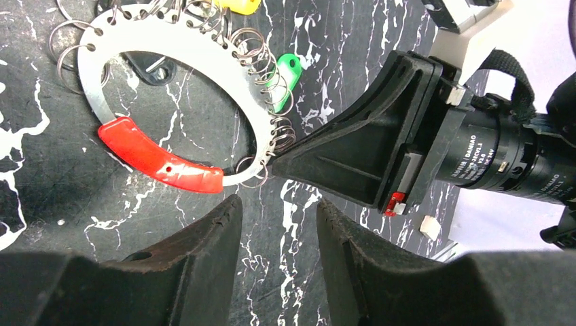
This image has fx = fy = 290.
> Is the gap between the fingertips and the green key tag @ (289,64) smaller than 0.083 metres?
no
